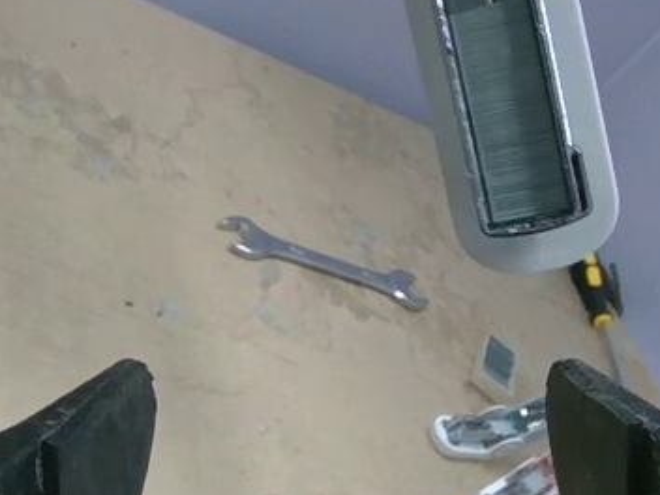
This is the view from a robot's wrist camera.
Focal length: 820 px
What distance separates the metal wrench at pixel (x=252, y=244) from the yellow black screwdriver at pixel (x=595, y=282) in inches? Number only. 15.9
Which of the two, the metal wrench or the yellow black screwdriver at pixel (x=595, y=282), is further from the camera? yellow black screwdriver
